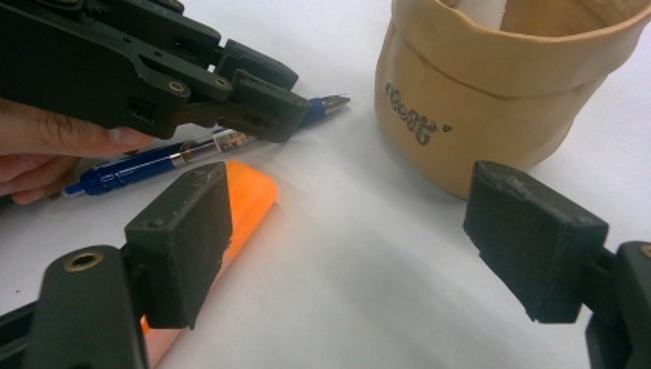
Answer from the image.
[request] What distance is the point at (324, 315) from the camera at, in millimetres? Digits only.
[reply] 123
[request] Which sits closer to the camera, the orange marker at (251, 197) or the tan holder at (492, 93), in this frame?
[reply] tan holder
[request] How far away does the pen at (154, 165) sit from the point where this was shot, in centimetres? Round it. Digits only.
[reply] 16
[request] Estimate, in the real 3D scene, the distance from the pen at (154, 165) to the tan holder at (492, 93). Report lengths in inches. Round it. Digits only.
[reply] 6
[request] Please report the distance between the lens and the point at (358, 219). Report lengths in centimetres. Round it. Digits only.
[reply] 14
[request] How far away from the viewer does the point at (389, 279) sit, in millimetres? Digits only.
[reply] 129
